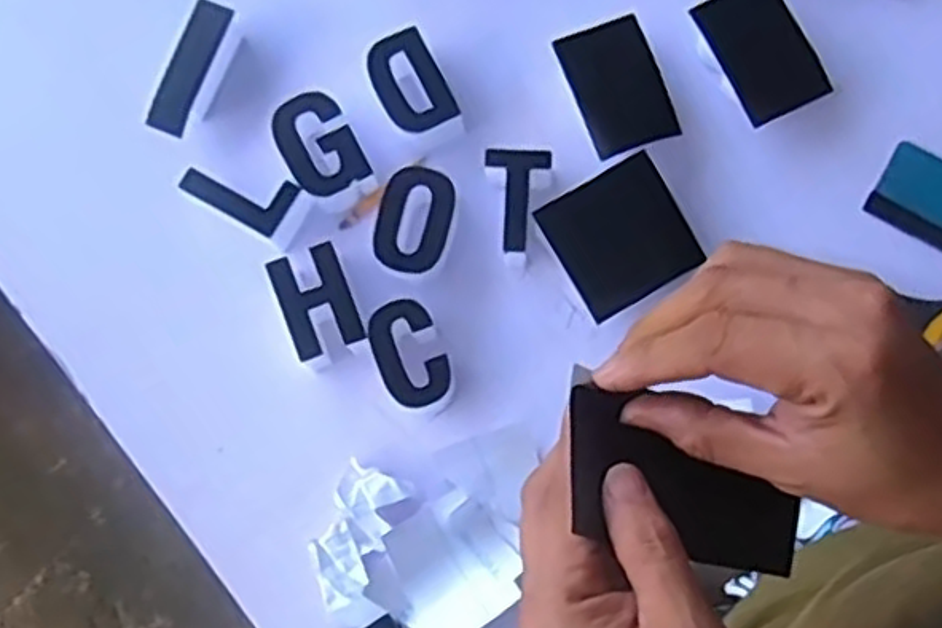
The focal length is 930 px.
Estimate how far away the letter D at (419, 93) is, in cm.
75.0
